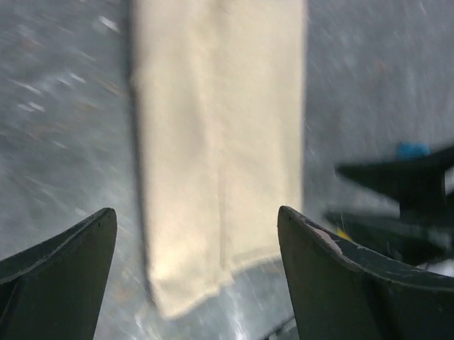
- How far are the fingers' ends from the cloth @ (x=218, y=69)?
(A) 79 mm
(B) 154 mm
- B
